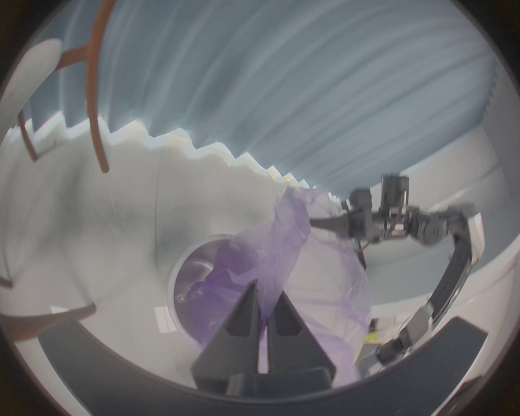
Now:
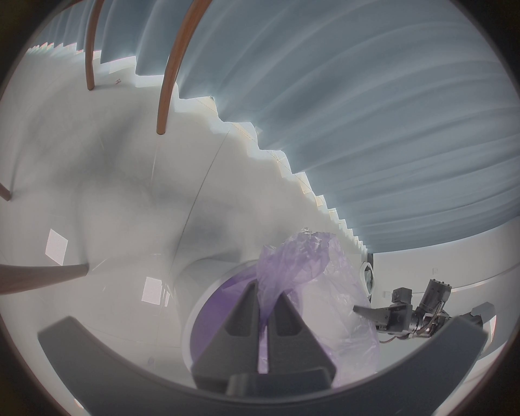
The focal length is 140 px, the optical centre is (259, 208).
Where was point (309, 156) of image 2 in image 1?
[243, 136]
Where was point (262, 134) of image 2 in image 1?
[193, 134]
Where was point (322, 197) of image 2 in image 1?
[273, 168]
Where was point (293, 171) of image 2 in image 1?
[236, 156]
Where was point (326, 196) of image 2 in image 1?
[276, 166]
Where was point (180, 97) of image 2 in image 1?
[111, 131]
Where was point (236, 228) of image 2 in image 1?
[200, 223]
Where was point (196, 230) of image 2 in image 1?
[166, 239]
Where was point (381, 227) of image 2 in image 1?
[340, 175]
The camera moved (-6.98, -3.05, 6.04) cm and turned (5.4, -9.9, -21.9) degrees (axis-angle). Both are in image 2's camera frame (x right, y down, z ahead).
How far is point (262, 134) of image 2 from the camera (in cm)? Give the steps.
Same point in image 1: (193, 134)
Lens distortion: too large to triangulate
Depth ≈ 53.5 cm
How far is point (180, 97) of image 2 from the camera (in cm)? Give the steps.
Same point in image 1: (111, 131)
Lens distortion: too large to triangulate
Depth ≈ 36.2 cm
